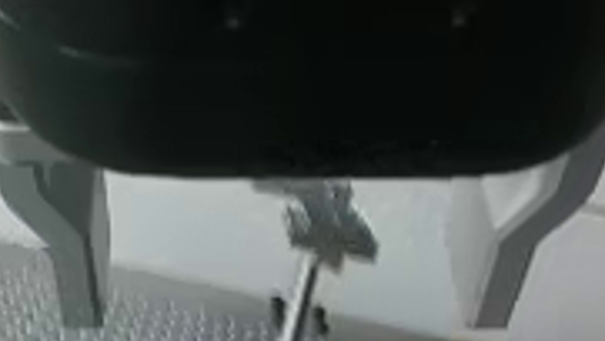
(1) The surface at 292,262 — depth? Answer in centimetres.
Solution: 121.1
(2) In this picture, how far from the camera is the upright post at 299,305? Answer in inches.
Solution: 22.1
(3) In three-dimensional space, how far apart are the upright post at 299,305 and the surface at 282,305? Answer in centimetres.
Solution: 15.7
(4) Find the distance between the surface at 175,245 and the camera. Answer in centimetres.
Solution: 120.6
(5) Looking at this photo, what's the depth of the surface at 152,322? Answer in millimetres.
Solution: 628
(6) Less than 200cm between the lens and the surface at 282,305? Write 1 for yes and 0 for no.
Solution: 1
